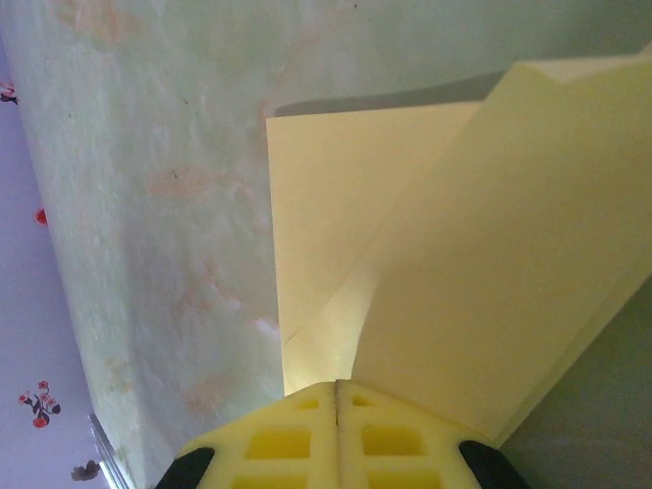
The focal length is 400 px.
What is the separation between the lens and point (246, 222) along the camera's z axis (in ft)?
0.383

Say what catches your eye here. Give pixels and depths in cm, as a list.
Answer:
- paper (336, 256): 8.8 cm

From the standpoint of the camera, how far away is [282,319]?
0.112 metres

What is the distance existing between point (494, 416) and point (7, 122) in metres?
0.705

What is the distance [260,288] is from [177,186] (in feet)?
0.199

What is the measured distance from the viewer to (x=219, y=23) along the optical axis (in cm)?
10.6

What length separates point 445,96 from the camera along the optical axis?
6.1cm

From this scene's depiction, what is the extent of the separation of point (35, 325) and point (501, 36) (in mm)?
708

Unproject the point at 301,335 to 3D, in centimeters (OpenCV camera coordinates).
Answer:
(-0.7, 2.4, 10.6)

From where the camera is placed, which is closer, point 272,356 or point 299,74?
point 299,74

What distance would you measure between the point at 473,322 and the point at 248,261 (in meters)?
0.074

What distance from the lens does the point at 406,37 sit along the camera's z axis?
0.064 metres

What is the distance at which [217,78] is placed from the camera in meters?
0.113

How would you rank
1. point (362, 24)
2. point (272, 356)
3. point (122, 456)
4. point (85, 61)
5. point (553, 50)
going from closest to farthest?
point (553, 50) < point (362, 24) < point (272, 356) < point (85, 61) < point (122, 456)

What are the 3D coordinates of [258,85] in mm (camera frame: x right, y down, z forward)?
(-18, -40, 98)

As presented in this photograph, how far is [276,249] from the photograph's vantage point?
0.351 ft

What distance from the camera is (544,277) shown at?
0.183 feet

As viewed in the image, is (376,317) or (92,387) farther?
(92,387)
